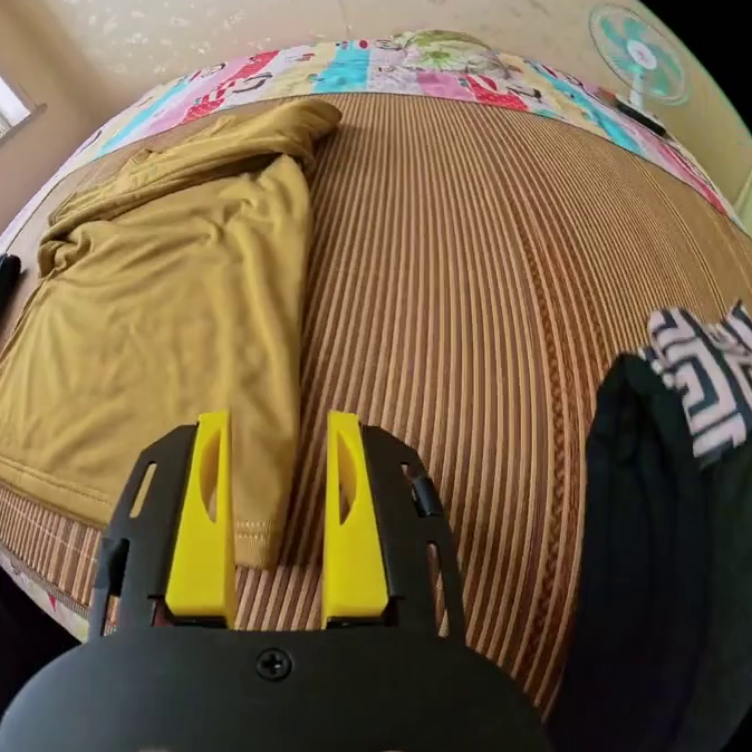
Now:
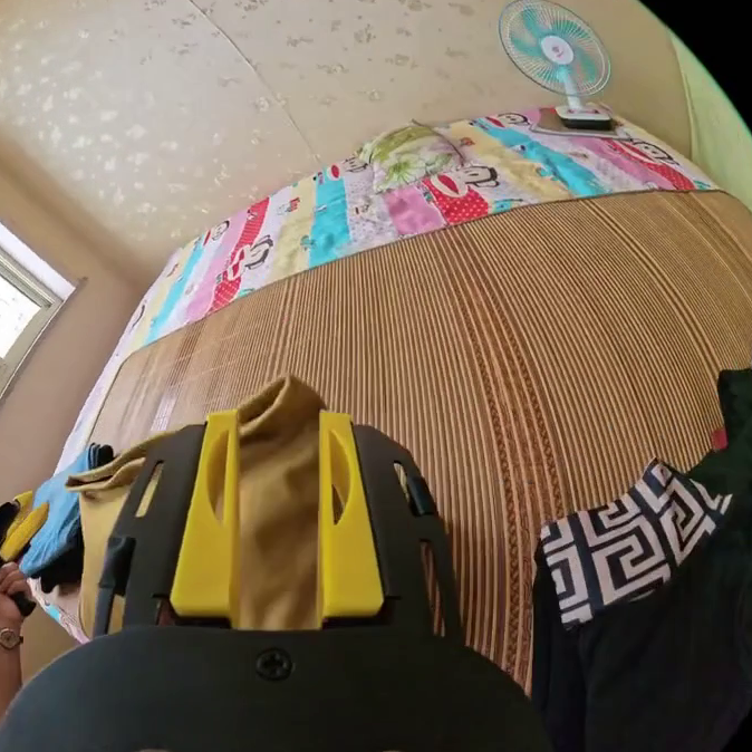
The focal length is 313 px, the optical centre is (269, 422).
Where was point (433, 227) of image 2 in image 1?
[465, 99]
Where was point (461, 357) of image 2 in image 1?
[488, 184]
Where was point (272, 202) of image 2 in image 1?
[282, 54]
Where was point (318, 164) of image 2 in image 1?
[346, 34]
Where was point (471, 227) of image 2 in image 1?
[507, 113]
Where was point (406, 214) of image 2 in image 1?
[436, 85]
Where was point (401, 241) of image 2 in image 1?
[426, 97]
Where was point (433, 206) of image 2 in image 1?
[467, 89]
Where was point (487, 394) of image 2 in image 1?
[519, 221]
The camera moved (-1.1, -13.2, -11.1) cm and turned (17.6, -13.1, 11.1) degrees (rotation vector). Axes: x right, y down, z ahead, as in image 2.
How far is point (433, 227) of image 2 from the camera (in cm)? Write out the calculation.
In image 1: (465, 99)
Lens distortion: too large to triangulate
Depth ≈ 49.1 cm
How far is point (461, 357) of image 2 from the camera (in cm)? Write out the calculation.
In image 1: (488, 184)
Lens distortion: too large to triangulate
Depth ≈ 34.3 cm
